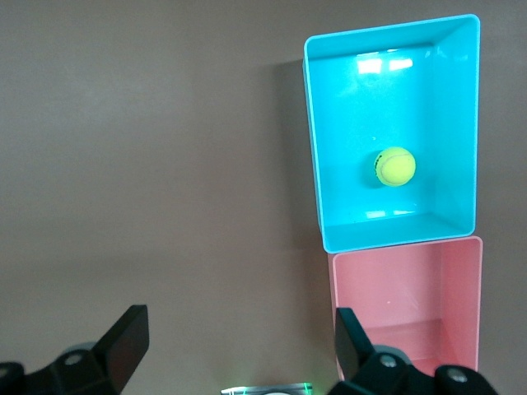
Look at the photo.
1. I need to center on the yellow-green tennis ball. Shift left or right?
right
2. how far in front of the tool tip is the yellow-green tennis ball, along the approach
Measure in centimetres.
36.3
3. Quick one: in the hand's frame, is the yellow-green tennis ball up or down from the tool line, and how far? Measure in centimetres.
up: 7.7
